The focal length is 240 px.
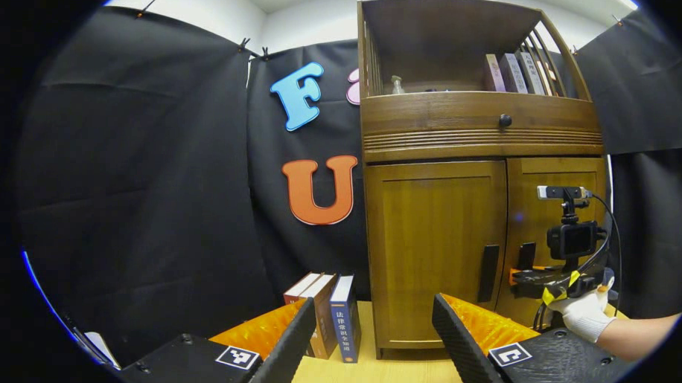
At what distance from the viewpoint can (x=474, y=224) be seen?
410 millimetres

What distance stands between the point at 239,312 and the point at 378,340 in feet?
1.952

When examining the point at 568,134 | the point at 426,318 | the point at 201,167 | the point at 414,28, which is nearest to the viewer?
the point at 568,134

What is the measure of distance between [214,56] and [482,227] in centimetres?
115.0

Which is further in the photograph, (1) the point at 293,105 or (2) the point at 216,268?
(1) the point at 293,105

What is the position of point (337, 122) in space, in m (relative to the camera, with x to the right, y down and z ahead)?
(-0.020, -0.333, 0.973)

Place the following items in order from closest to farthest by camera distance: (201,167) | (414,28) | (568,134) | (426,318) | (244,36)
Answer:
(568,134)
(426,318)
(414,28)
(201,167)
(244,36)

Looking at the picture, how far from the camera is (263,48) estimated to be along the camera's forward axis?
3.276ft

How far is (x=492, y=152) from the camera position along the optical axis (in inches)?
15.19

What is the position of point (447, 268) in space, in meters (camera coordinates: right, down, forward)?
(0.216, 0.184, 0.435)

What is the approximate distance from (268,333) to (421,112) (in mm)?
462

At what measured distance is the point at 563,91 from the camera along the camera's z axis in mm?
397

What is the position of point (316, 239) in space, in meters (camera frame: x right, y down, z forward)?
(-0.110, 0.236, 1.025)

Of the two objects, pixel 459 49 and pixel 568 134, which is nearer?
pixel 568 134

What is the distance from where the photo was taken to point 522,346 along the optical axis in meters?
0.054

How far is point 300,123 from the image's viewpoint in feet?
3.299

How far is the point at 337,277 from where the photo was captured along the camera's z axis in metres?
0.658

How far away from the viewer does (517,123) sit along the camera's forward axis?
1.201 ft

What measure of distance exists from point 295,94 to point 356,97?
0.285 meters

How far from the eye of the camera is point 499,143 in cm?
38.0

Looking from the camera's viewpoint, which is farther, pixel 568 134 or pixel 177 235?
pixel 177 235

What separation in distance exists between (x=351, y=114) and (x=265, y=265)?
0.883 m

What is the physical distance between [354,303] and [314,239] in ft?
1.583
